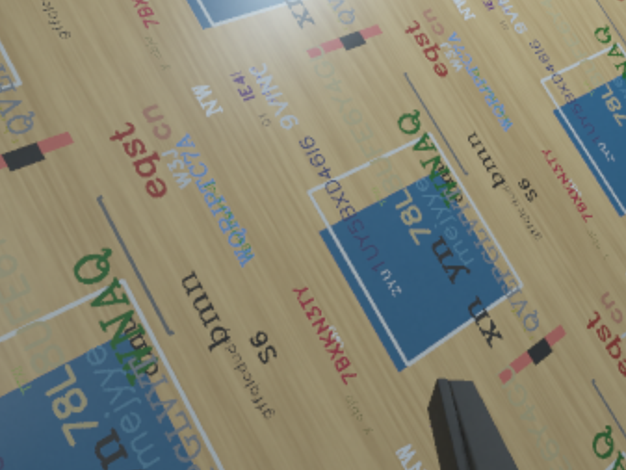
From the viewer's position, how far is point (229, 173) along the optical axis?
1.005 ft

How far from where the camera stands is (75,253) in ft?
0.862

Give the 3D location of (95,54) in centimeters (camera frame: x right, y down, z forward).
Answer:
(-9.7, -8.1, 29.3)

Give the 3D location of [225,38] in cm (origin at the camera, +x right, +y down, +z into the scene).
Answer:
(-4.3, -9.7, 32.9)

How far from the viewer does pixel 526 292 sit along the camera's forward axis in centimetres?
36.5

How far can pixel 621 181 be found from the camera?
1.402 ft

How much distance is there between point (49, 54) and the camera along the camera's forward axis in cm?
28.3

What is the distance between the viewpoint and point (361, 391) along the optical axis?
0.303 meters

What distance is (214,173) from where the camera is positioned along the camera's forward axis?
11.92 inches

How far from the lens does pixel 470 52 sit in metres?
0.404

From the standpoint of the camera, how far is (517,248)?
372mm
